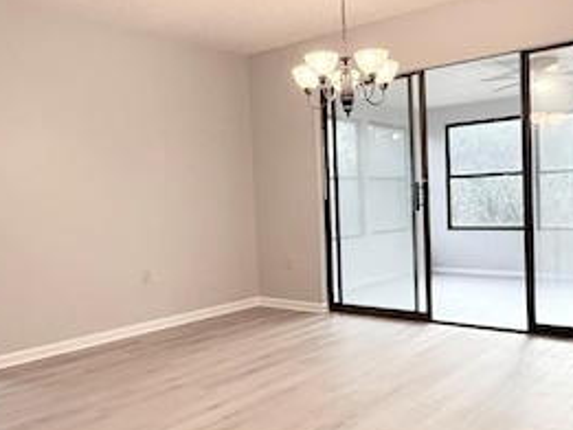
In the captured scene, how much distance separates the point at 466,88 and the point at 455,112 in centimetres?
113

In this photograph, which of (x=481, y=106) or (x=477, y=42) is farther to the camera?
(x=481, y=106)

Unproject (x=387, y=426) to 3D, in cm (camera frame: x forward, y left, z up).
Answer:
(269, -48, -98)

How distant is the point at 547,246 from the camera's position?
4257 mm

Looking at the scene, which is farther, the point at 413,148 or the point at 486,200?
the point at 486,200

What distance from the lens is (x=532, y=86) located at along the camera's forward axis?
13.8 ft

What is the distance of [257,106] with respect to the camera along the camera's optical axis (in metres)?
5.94

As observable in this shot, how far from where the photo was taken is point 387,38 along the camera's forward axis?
4.95 meters

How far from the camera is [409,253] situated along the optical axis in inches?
203

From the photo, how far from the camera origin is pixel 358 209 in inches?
214

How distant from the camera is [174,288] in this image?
17.4ft

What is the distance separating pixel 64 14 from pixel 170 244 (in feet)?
6.67

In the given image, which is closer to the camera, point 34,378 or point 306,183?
point 34,378

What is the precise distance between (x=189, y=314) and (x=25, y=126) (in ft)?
6.96

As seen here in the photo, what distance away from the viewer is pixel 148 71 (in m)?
5.12

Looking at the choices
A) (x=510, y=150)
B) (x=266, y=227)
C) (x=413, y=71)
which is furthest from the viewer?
(x=510, y=150)

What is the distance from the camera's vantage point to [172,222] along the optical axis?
17.4 feet

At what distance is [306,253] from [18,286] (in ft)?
8.18

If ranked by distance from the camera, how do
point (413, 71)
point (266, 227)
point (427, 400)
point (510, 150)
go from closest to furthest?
point (427, 400)
point (413, 71)
point (266, 227)
point (510, 150)

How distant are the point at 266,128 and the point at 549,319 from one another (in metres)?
3.16

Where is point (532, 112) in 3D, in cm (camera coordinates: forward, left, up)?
(421, -183, 75)

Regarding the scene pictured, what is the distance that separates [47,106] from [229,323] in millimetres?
2300

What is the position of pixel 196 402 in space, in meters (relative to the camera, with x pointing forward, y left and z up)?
(3.18, 0.47, -1.01)
